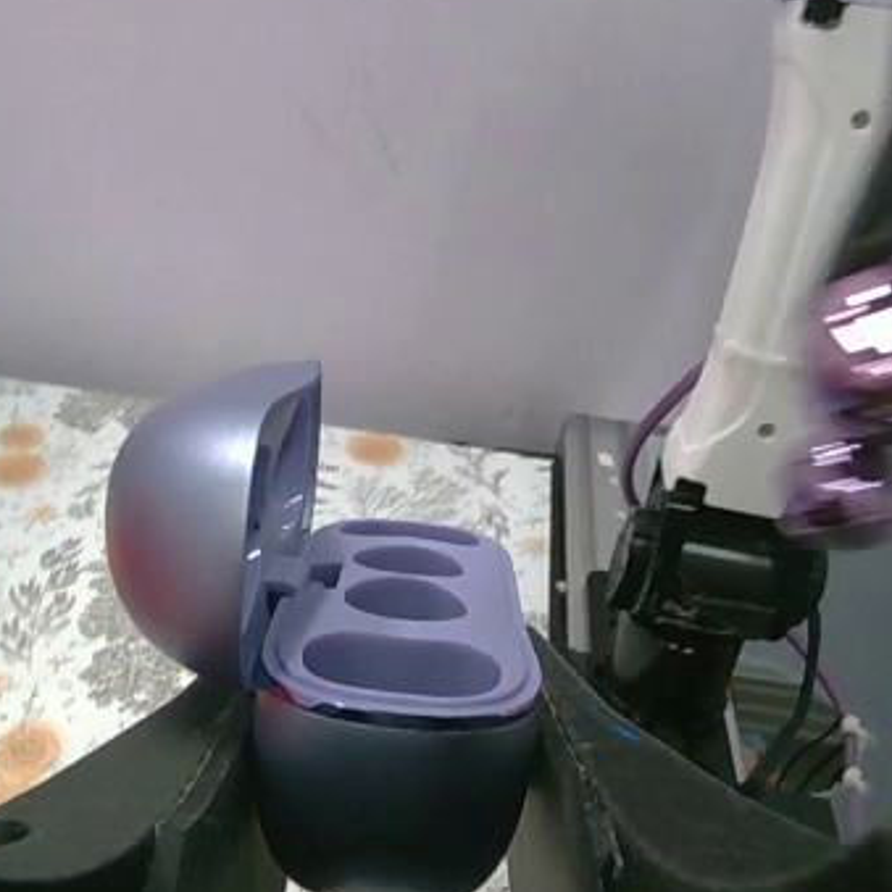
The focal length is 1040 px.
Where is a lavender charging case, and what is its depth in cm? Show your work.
Location: (372, 638)
Endpoints: (202, 391), (490, 872)
Apparent size = √((490 - 202)² + (872 - 391)²) = 561 px
True size ≈ 5.3 cm
Depth = focal length · true size / apparent size = 1040 · 5.3 / 561 = 9.8 cm
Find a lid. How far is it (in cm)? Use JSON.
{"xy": [214, 474], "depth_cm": 8.9}
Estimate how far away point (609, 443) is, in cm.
76.4
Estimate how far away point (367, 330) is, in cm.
75.0
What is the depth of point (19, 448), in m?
0.681
